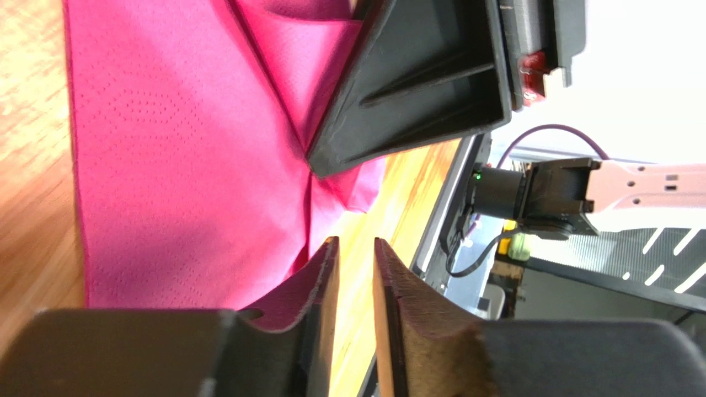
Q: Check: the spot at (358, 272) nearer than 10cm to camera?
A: no
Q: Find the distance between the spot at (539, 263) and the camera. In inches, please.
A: It's 160.3in away.
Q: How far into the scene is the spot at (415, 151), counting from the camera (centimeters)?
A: It's roughly 29.3cm from the lens.
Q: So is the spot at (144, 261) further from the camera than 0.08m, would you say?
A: yes
